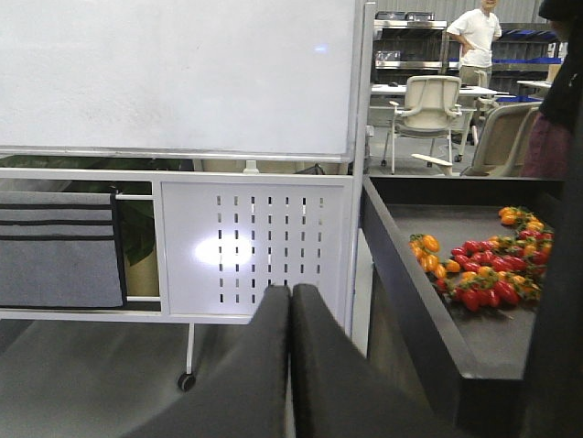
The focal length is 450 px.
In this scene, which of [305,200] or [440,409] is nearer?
[440,409]

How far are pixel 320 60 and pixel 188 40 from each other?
269 millimetres

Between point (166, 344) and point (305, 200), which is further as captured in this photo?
point (166, 344)

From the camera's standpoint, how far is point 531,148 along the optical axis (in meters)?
1.512

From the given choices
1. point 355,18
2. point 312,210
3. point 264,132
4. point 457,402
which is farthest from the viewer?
point 312,210

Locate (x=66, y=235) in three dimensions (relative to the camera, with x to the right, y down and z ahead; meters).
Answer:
(-0.512, 0.038, 1.039)

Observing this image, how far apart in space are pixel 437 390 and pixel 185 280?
721 millimetres

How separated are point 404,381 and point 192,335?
82.0 cm

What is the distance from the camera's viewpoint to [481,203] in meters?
1.115

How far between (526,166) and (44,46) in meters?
1.439

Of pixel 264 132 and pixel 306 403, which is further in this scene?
pixel 264 132

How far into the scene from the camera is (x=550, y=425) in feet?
1.189

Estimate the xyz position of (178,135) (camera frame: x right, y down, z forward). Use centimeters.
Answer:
(-24.4, -18.0, 97.1)

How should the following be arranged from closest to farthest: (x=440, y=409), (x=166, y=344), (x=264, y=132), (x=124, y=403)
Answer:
(x=440, y=409) < (x=264, y=132) < (x=124, y=403) < (x=166, y=344)

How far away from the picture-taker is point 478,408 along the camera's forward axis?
446mm

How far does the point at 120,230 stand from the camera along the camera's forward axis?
1.040m

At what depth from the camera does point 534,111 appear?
1592 mm

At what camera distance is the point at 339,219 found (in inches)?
40.94

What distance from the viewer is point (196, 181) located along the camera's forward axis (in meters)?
1.006

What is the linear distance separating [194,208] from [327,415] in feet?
3.268

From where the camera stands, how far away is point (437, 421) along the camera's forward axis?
0.064 m

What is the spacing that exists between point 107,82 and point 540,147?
131.7cm

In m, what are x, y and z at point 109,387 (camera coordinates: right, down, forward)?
(-0.577, 0.532, 1.464)
